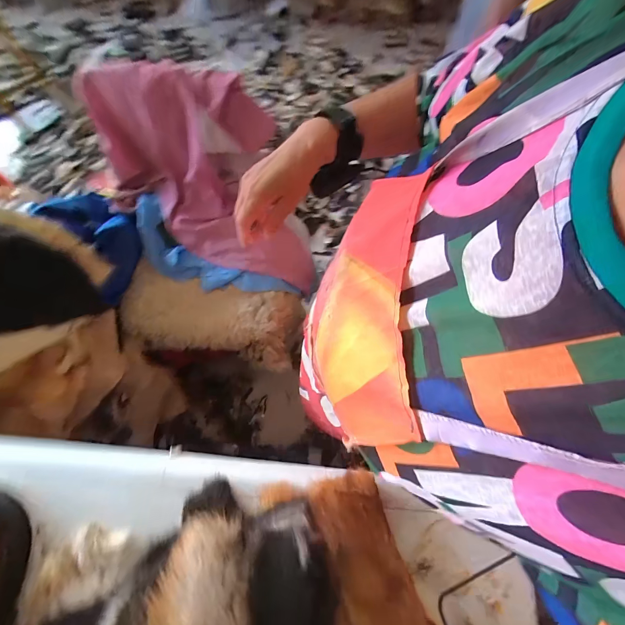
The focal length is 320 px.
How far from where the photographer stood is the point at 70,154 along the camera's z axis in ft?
5.17

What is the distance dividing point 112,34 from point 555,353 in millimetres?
2661

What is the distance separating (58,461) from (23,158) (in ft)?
5.90

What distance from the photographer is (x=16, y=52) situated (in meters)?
1.47

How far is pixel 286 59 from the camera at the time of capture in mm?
2123

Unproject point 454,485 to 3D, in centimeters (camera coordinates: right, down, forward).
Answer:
(9.4, 11.5, 20.9)

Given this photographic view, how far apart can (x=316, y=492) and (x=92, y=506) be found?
360 mm

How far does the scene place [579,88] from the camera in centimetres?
14.9

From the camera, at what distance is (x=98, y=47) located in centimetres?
191.1

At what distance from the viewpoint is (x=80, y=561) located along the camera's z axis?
18.97 inches

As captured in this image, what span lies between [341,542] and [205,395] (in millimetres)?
910

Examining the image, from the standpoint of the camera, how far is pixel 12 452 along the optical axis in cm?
56.4

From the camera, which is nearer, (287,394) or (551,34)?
(551,34)

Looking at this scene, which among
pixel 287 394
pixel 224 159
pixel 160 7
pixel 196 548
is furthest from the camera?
pixel 160 7

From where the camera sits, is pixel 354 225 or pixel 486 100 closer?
pixel 486 100

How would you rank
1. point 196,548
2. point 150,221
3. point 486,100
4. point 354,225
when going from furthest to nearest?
point 150,221 > point 196,548 > point 354,225 > point 486,100

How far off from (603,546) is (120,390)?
1058 millimetres

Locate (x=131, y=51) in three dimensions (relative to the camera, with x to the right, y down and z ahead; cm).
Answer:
(-106.7, -154.2, 186.2)

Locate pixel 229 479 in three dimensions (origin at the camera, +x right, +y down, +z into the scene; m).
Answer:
(-0.143, 0.289, 0.551)

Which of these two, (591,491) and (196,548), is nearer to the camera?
(591,491)

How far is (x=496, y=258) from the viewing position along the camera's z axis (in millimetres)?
164

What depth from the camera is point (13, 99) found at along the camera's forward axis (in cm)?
159.3

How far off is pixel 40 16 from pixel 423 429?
278.5 centimetres
